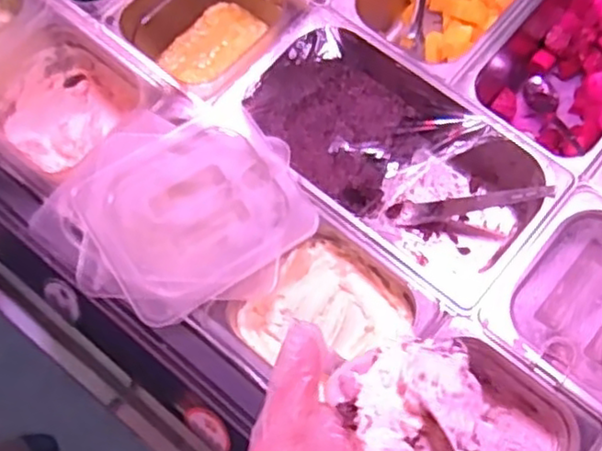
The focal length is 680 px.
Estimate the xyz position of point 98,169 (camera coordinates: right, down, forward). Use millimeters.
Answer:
(-180, -50, 677)

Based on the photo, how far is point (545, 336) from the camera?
567mm

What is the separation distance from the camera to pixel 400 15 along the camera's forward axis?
0.842 meters

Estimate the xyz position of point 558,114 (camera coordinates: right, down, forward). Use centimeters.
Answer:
(29.1, -12.7, 74.1)

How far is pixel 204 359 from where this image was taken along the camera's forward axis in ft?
2.073

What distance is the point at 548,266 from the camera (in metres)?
0.599

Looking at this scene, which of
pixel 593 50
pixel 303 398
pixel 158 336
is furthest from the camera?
pixel 593 50

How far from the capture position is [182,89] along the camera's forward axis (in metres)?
0.758

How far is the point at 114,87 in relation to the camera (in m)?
0.848

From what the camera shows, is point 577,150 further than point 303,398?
Yes

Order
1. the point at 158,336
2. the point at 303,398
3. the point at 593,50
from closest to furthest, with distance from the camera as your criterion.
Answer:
the point at 303,398
the point at 158,336
the point at 593,50

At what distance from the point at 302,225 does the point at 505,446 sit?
0.284m

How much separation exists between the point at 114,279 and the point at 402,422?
13.36 inches

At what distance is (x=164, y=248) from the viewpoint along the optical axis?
25.09 inches

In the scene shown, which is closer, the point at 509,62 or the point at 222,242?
the point at 222,242

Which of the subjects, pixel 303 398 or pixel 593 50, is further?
pixel 593 50

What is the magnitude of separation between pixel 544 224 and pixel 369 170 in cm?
19.6

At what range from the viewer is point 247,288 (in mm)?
623

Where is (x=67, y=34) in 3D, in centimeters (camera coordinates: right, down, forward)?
(-24.6, -20.7, 81.8)

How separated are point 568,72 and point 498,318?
33.9 centimetres

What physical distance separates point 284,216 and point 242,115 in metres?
0.123

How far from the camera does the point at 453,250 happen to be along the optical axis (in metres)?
0.723

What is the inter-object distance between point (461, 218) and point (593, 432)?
276 mm
